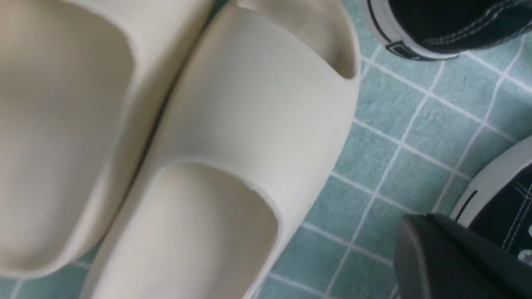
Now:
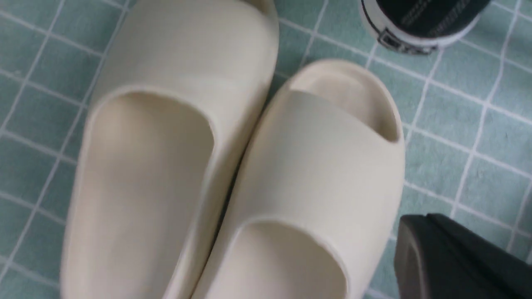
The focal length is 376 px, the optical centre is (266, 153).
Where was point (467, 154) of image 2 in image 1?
[422, 95]
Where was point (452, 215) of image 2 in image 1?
[395, 155]
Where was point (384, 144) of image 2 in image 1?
[338, 80]
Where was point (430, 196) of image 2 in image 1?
[378, 135]
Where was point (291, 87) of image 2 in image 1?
[240, 4]
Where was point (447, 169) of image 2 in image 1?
[399, 109]
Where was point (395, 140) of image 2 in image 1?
[351, 77]
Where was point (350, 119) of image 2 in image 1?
[302, 48]
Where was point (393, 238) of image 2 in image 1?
[335, 176]
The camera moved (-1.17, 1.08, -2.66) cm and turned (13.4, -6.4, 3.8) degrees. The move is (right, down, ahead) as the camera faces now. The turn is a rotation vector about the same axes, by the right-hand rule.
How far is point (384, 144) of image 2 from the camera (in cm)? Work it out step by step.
In image 1: (338, 80)
Lens distortion: small
With the camera's turn undone = (338, 80) rotated by (-13.4, 6.4, -3.8) degrees = (379, 162)
Disparity in y = 162 - 144 = 18 px
Pixels from centre = 162 - 153 = 9 px
Depth = (focal length * move down - pixels from centre * move ahead) / disparity = (376 * 1.08 - 9 * (-2.66)) / 18 = (406.08 - (-23.94)) / 18 = 430.02 / 18 = 23.9 cm
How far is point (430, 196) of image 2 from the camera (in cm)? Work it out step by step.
In image 1: (378, 135)
Lens distortion: small
With the camera's turn undone = (378, 135) rotated by (-13.4, 6.4, -3.8) degrees = (429, 216)
Disparity in y = 216 - 196 = 20 px
Pixels from centre = 216 - 153 = 63 px
Depth = (focal length * move down - pixels from centre * move ahead) / disparity = (376 * 1.08 - 63 * (-2.66)) / 20 = (406.08 - (-167.58)) / 20 = 573.66 / 20 = 28.7 cm
